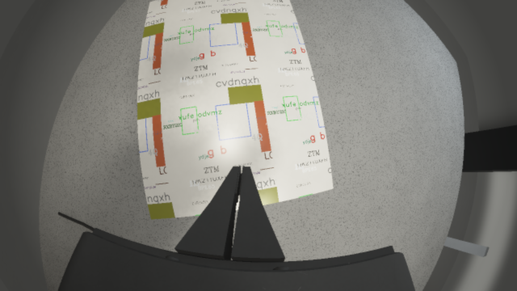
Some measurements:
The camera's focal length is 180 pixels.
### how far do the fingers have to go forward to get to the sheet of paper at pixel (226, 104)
Roughly 0.104 meters.

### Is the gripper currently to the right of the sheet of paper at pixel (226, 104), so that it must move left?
Yes

